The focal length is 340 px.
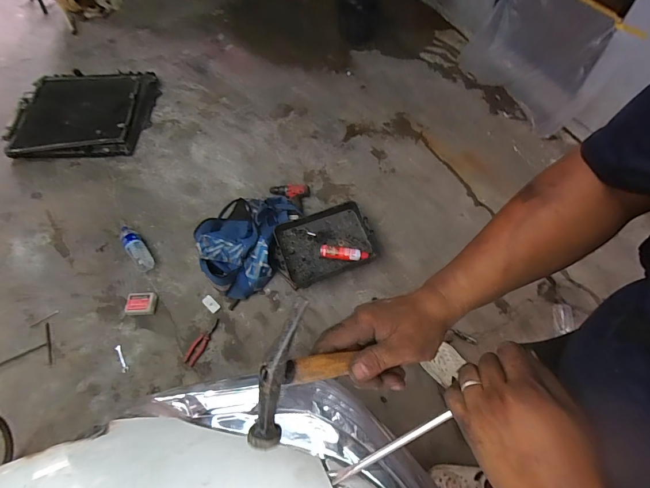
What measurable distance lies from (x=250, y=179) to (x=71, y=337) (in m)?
1.004

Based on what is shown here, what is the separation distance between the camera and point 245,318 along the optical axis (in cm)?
138.1

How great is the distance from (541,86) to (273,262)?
5.000ft

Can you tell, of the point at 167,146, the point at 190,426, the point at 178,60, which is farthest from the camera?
the point at 178,60

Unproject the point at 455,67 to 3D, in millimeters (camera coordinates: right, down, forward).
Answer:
(737, -1001, 1905)

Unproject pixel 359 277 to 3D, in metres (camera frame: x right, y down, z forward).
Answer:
(0.142, 0.137, 1.397)

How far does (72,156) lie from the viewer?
5.703 ft

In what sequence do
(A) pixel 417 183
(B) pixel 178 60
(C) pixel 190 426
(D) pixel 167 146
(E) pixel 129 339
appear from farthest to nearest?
(B) pixel 178 60 → (D) pixel 167 146 → (A) pixel 417 183 → (E) pixel 129 339 → (C) pixel 190 426

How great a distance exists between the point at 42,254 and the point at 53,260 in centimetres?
7.5

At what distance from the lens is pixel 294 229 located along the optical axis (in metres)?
1.432

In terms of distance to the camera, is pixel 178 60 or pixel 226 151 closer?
pixel 226 151

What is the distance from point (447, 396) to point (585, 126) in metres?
1.709

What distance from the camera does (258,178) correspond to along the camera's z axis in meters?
1.635

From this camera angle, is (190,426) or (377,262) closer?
(190,426)

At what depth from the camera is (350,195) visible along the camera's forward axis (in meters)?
1.575

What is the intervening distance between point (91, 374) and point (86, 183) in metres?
0.955

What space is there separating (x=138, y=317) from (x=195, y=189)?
0.641 meters

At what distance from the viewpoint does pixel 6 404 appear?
1239 mm

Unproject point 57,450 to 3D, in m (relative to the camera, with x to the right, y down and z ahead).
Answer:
(-0.353, 0.273, 0.444)

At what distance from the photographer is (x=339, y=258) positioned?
54.53 inches

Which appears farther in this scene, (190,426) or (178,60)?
(178,60)

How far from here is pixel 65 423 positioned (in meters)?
1.235

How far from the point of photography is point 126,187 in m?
1.650
